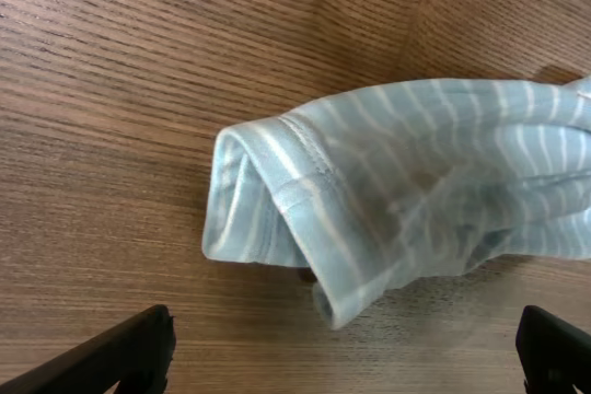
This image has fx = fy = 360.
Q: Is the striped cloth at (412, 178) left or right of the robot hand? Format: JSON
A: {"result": "right"}
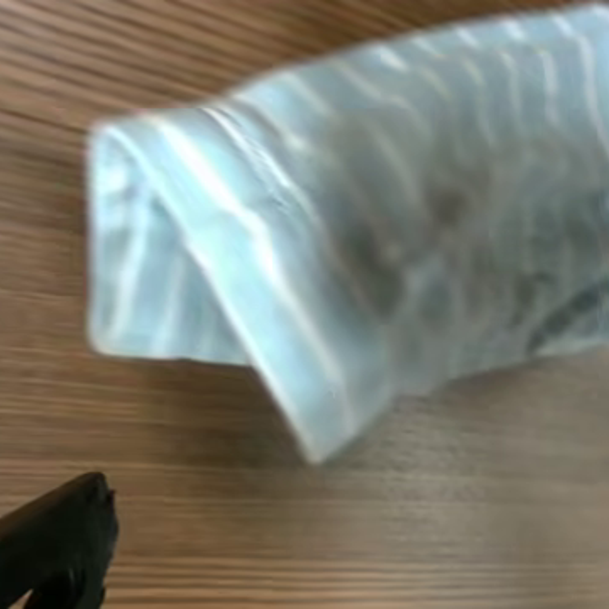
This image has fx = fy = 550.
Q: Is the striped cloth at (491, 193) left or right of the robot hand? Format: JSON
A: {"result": "right"}
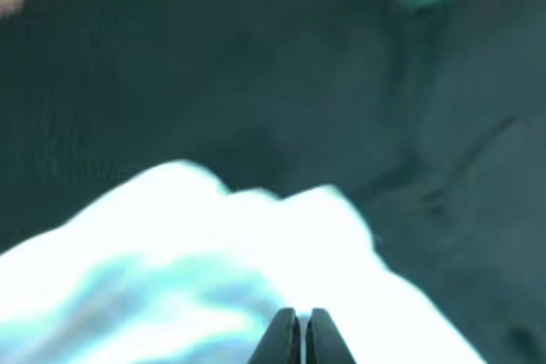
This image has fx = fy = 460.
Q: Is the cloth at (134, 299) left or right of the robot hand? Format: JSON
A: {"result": "left"}
